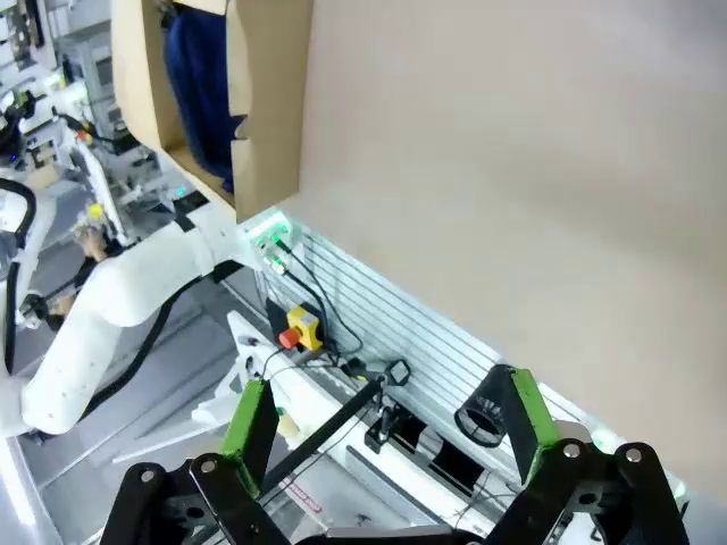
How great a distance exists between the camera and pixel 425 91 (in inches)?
10.99

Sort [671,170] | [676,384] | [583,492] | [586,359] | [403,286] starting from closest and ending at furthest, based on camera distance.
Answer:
[583,492] → [671,170] → [676,384] → [586,359] → [403,286]

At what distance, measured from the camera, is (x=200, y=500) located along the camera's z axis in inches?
3.51

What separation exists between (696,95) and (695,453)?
0.326m

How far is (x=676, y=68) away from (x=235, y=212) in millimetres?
387

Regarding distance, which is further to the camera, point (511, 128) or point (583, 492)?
point (511, 128)

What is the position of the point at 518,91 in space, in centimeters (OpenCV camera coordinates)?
(9.9, -12.3, 23.4)

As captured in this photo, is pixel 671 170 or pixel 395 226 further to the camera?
pixel 395 226

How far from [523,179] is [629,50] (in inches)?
4.78

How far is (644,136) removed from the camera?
0.643ft

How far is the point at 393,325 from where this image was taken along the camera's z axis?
751mm

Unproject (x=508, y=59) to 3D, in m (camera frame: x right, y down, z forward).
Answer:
(0.091, -0.141, 0.225)

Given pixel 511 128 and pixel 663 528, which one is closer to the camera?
pixel 663 528

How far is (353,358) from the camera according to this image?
90.3 centimetres

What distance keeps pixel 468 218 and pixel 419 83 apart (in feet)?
0.374

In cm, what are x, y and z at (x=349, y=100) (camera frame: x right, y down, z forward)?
(-1.2, -15.4, 32.8)

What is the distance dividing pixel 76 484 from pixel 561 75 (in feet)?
10.165

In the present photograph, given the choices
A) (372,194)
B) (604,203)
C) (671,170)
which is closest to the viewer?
(671,170)

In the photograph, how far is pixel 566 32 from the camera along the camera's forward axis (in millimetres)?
190

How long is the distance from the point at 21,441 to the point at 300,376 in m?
2.926

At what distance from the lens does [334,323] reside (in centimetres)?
87.3

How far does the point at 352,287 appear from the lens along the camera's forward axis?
76.1 cm

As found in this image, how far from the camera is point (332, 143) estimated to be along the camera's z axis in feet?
1.227
